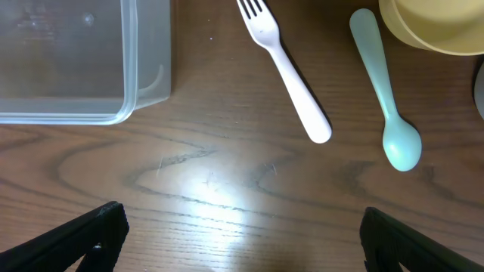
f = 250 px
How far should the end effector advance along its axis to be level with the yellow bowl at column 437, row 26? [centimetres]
about 16.4 centimetres

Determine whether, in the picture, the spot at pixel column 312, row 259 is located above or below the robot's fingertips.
below

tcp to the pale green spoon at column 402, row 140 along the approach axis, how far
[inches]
about 5.4 inches

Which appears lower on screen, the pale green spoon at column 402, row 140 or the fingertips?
the fingertips

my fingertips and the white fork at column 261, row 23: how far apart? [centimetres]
about 19.3 centimetres

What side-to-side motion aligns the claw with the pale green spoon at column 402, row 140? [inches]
right 6.0 inches

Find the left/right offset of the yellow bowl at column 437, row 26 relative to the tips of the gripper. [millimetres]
right 173 millimetres

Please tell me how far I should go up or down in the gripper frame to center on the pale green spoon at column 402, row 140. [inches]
down 1.2 inches

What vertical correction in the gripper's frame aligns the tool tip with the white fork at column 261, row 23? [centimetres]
up 7.1 centimetres

